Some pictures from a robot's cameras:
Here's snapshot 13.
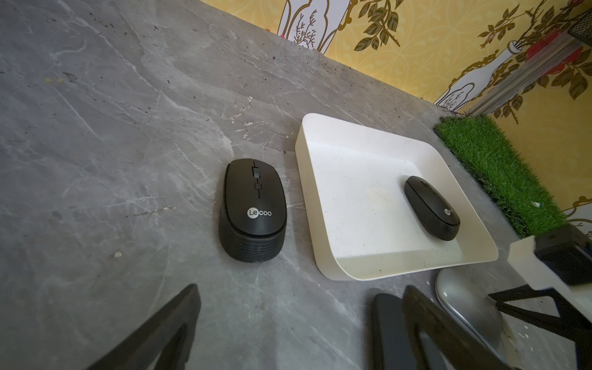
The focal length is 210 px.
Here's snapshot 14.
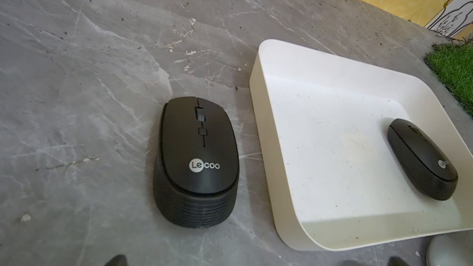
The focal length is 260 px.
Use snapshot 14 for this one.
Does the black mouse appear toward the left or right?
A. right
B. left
A. right
